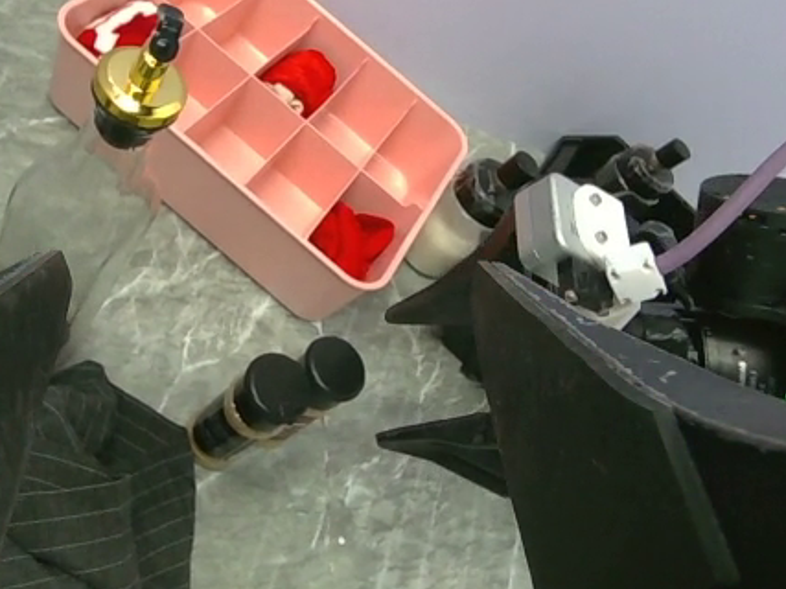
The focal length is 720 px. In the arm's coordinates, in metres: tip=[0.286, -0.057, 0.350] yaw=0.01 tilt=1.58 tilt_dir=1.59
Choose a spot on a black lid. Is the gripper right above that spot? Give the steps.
Black lid: pixel (334, 367)
Where the gripper would land: (30, 539)
Gap right in the picture ~ 0.148 m
Gap up in the picture ~ 0.115 m
Picture right, in the arm's axes = (cos(yaw), sin(yaw)) = (cos(0.01), sin(0.01)) = (1.000, 0.010)
Picture up, in the arm's axes = (-sin(yaw), cos(yaw)) = (-0.010, 1.000)
Move = gap right * picture right + gap up * picture up = 0.148 * (1.000, 0.010) + 0.115 * (-0.010, 1.000) = (0.147, 0.116) m
Goal = tip + move = (0.286, -0.057) + (0.147, 0.116) = (0.433, 0.059) m
Length of the move = sqrt(0.147**2 + 0.116**2) = 0.187 m
Lined up (within 0.02 m)? 0.187 >= 0.02, so no
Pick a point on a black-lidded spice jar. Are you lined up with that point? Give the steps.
Black-lidded spice jar: pixel (269, 396)
Where the gripper would land: (30, 539)
Gap right in the picture ~ 0.107 m
Gap up in the picture ~ 0.086 m
Picture right, in the arm's axes = (cos(yaw), sin(yaw)) = (cos(0.01), sin(0.01)) = (1.000, 0.010)
Picture up, in the arm's axes = (-sin(yaw), cos(yaw)) = (-0.010, 1.000)
Move = gap right * picture right + gap up * picture up = 0.107 * (1.000, 0.010) + 0.086 * (-0.010, 1.000) = (0.106, 0.087) m
Goal = tip + move = (0.286, -0.057) + (0.106, 0.087) = (0.392, 0.030) m
Length of the move = sqrt(0.106**2 + 0.087**2) = 0.137 m
Lined up (within 0.02 m)? 0.137 >= 0.02, so no
